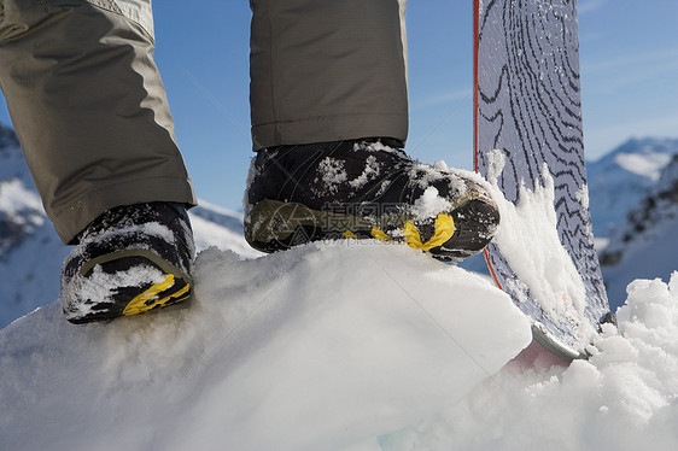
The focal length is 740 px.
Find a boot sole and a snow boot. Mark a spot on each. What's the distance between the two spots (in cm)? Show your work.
Boot sole: at (332, 227), depth: about 87.1 cm
Snow boot: at (366, 199), depth: about 84.7 cm
Offset across the image: about 5.1 cm
Depth offset = 87.1 - 84.7 = 2.4 cm
Distance = sqrt(offset across the image^2 + depth offset^2) = sqrt(5.1^2 + 2.4^2) = 5.6 cm
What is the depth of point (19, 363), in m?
0.840
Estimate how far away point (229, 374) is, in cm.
74.5
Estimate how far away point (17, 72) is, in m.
0.871
